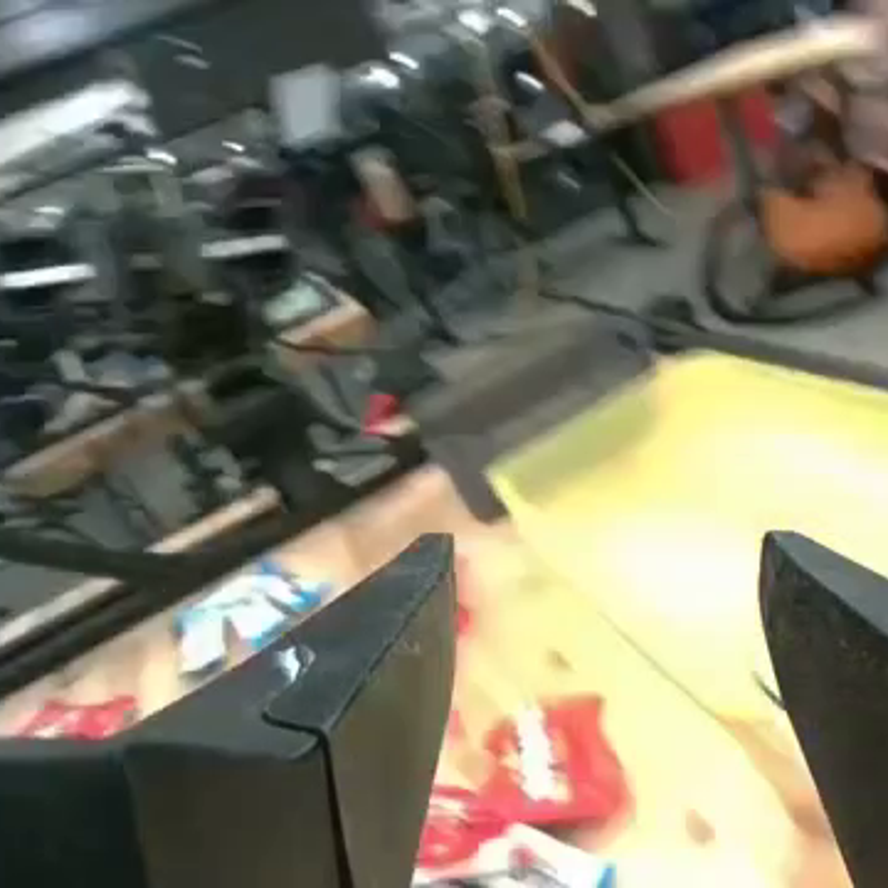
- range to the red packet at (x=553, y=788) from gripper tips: 28 cm
